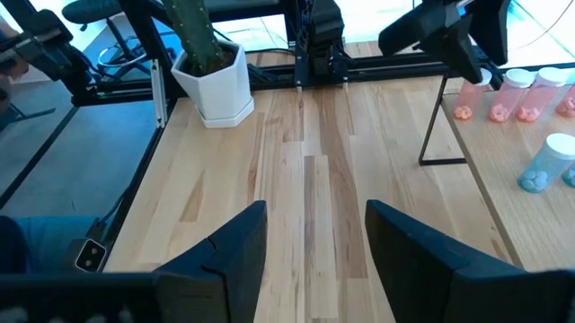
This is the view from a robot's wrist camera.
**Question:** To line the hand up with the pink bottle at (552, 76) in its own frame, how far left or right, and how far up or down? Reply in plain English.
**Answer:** The sideways and vertical offset from the gripper's axis to the pink bottle at (552, 76) is 267 millimetres right and 32 millimetres up.

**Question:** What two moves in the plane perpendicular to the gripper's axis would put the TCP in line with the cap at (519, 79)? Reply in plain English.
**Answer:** 236 millimetres right and 29 millimetres up in the gripper's frame.

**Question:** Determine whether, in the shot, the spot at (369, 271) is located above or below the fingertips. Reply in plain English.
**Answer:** The spot at (369, 271) appears below the fingertips in the shot.

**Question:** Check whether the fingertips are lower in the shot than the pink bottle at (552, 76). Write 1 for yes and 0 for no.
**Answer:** 1.

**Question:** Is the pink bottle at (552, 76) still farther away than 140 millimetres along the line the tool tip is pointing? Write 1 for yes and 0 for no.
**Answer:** 1

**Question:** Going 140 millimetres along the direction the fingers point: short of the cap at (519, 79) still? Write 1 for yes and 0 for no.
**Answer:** 1

